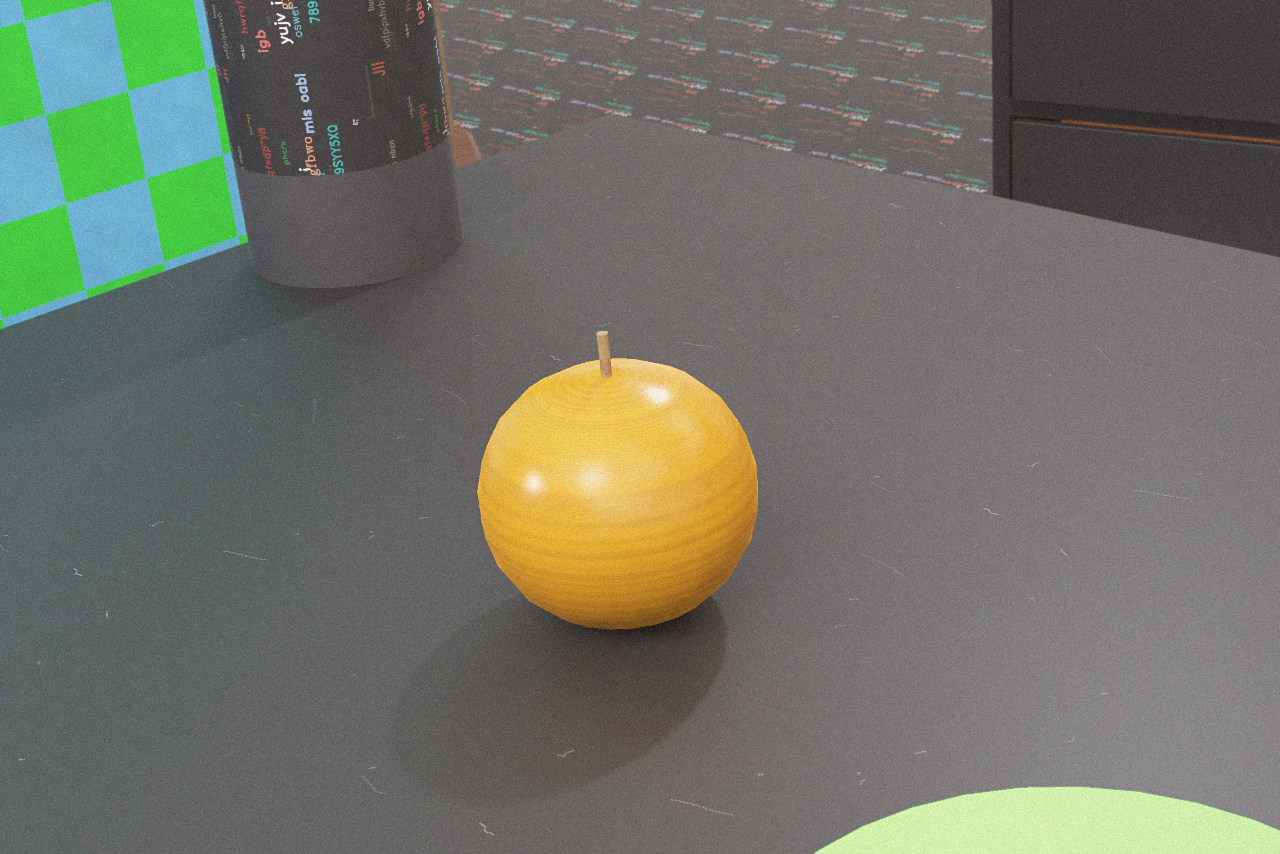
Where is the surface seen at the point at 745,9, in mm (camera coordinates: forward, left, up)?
(4245, -236, 932)

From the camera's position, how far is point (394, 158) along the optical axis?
2.088 feet

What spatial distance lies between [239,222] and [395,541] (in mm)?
609

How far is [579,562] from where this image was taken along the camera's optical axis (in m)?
0.404

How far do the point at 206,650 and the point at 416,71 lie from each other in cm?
25.9

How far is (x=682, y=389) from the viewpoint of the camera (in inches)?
16.41

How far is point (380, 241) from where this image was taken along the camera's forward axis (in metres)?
0.644

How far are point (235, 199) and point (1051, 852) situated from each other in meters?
0.812

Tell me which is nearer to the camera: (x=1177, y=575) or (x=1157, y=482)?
(x=1177, y=575)

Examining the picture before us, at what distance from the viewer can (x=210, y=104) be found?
40.14 inches

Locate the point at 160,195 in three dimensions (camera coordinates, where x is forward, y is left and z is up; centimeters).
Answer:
(101.3, 25.5, 12.3)

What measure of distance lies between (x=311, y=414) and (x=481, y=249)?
0.135 m

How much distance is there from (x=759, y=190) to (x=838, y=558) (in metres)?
0.276

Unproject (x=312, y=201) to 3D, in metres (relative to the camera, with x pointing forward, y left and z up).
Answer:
(0.636, 0.110, 0.075)

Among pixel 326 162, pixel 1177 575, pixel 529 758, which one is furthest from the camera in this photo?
pixel 326 162

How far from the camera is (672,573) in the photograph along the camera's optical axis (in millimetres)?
407

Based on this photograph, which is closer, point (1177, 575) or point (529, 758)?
point (529, 758)

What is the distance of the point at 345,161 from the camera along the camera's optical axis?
0.630m

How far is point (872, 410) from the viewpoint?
20.69 inches

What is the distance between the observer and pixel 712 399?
0.421 metres

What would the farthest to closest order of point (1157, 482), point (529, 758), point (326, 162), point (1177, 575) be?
point (326, 162) → point (1157, 482) → point (1177, 575) → point (529, 758)

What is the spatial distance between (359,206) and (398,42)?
0.056 meters
